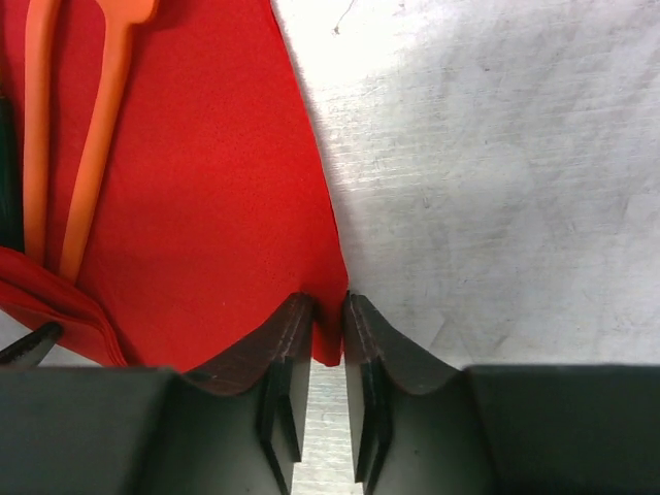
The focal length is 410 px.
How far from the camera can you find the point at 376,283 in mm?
145

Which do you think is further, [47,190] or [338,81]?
[47,190]

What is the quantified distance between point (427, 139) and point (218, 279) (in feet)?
0.30

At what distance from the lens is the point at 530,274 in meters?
0.13

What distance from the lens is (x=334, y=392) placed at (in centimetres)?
16.7

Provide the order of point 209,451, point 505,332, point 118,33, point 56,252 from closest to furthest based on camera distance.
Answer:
1. point 209,451
2. point 118,33
3. point 505,332
4. point 56,252

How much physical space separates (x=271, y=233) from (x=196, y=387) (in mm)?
110

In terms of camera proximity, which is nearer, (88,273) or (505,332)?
(505,332)

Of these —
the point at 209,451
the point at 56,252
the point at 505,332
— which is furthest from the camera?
the point at 56,252

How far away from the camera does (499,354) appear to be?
146mm

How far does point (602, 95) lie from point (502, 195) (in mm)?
37

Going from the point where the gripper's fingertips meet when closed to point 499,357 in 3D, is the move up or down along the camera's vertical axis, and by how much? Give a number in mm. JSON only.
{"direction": "down", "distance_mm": 22}

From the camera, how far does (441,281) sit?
140mm

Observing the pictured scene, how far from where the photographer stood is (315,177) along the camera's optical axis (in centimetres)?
13.4

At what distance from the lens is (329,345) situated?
0.512 feet

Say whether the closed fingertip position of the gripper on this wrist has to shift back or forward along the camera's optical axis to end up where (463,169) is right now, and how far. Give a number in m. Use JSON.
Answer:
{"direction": "back", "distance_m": 0.024}

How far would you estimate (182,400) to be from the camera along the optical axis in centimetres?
3.3

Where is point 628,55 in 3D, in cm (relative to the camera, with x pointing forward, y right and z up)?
(10.7, 8.0, 5.1)

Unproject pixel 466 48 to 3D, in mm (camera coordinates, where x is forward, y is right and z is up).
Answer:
(114, 39, 56)

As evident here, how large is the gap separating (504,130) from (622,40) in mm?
35

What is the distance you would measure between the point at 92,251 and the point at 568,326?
180 millimetres

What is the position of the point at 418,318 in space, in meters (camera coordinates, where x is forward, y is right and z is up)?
(0.147, 0.033, -0.026)

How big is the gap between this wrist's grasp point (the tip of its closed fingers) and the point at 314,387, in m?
0.04

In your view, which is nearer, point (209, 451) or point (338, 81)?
point (209, 451)

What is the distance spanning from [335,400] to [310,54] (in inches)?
5.16

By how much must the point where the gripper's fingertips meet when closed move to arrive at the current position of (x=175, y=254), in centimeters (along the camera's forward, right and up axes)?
(0.6, -5.5, 1.6)

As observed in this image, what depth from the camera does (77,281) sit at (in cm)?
16.7
